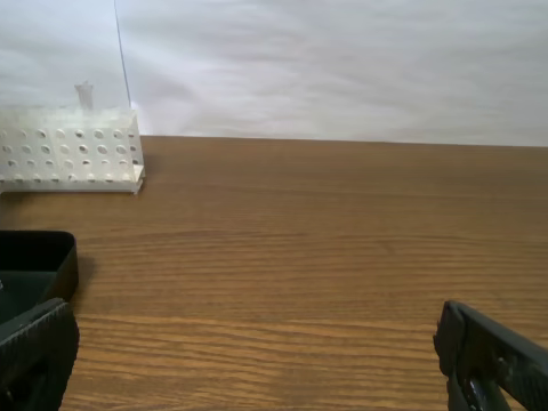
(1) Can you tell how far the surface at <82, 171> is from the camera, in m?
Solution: About 0.443 m
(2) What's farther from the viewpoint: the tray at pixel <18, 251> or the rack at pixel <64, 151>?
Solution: The rack
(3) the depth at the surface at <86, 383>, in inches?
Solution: About 9.8 in
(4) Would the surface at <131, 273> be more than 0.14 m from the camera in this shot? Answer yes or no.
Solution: Yes
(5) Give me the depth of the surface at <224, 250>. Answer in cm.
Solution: About 37.7 cm
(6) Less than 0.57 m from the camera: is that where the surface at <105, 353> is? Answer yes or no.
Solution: Yes
